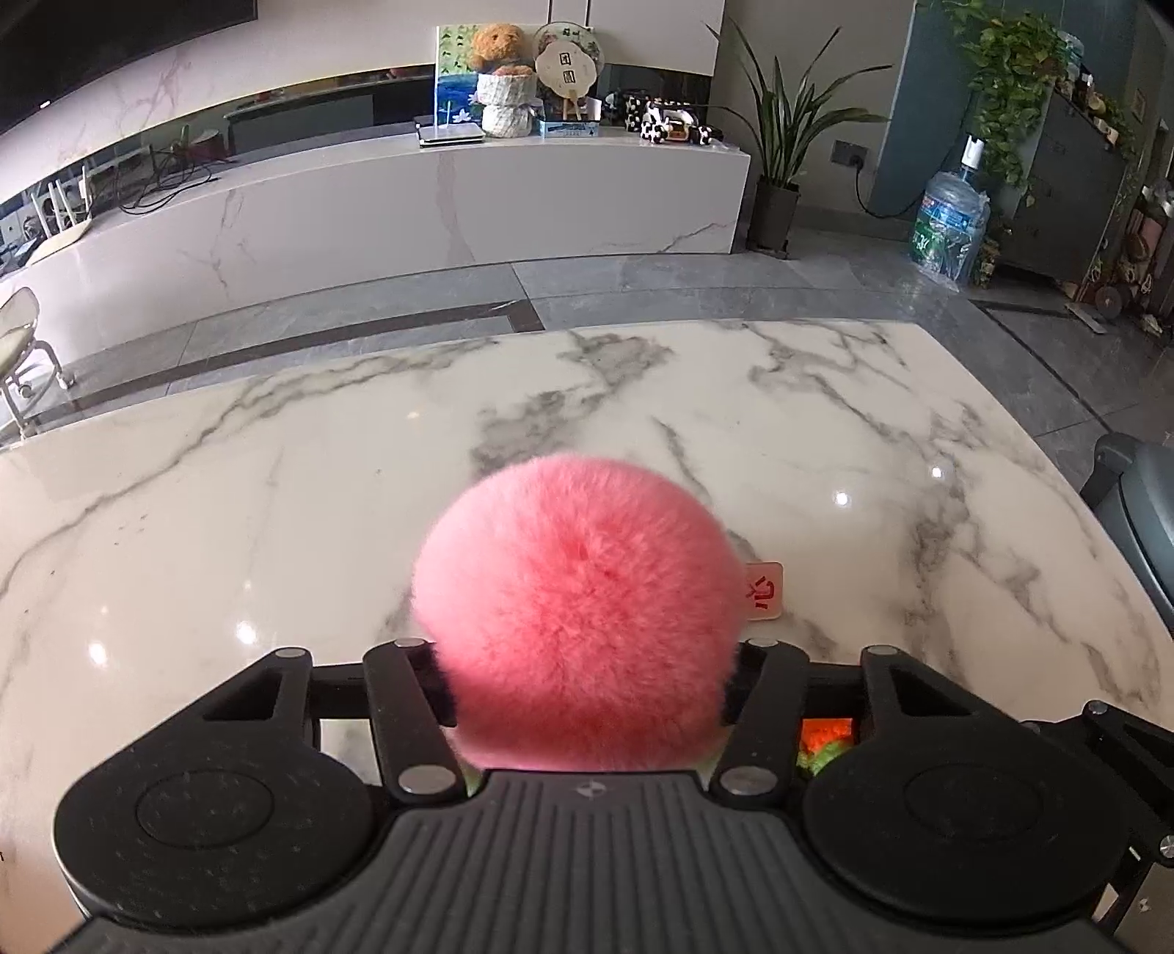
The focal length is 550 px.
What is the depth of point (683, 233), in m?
1.310
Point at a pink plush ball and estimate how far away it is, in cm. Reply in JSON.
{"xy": [577, 591], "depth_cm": 9.7}
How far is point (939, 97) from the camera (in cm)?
133.9
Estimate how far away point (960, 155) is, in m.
1.549
